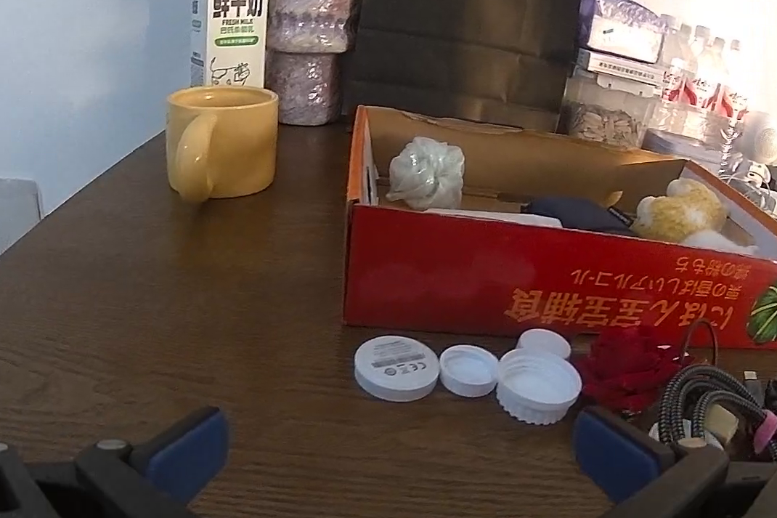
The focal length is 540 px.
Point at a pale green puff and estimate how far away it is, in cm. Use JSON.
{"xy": [428, 173], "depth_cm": 42.1}
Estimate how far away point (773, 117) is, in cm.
71.6
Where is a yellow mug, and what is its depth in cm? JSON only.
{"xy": [223, 140], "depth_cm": 39.2}
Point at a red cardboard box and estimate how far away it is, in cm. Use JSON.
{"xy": [552, 295], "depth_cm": 28.4}
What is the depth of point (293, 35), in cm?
57.3
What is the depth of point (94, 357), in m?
0.239
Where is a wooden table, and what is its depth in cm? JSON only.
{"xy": [80, 302], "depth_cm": 27.6}
